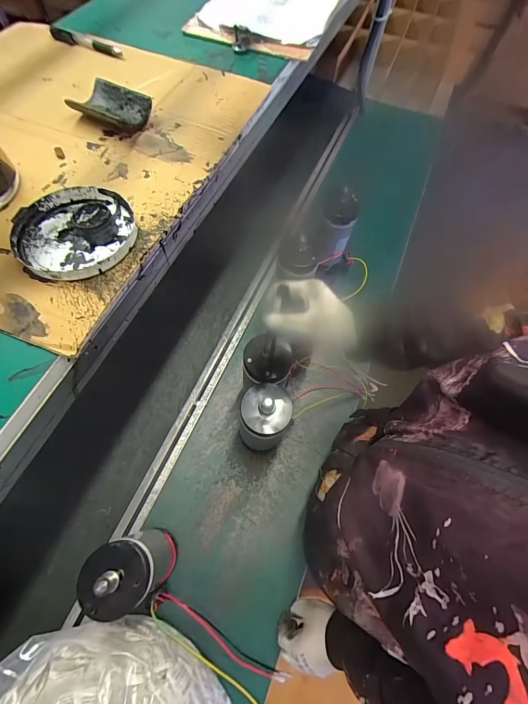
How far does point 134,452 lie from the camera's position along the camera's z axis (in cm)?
64.4

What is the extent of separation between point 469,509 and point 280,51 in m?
0.750

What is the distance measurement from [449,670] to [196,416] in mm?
561

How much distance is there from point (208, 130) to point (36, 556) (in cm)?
75.0

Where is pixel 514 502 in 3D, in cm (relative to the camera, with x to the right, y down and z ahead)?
(15.0, 9.0, 19.1)

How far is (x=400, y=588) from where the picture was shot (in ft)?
0.806

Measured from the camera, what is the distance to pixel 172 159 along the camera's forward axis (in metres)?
0.425

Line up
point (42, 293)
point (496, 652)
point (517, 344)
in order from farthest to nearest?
point (42, 293) → point (517, 344) → point (496, 652)

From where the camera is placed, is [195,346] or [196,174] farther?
[195,346]

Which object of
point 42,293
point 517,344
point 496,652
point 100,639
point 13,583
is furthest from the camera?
point 13,583

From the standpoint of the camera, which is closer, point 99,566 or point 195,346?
point 99,566

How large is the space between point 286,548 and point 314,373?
347 mm

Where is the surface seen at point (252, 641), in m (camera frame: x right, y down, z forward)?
(-0.019, 0.468, 0.515)

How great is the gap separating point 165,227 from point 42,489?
1.741ft

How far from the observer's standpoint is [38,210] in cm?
36.1

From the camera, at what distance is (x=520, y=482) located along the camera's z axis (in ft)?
0.653

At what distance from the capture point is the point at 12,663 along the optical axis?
0.398m

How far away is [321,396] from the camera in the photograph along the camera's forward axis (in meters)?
0.694

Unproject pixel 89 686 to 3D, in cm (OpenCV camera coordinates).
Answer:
(-24.0, 45.9, 43.9)

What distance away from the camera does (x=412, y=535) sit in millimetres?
237

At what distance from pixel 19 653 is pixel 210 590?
0.860ft

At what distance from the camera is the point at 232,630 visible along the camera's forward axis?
521mm
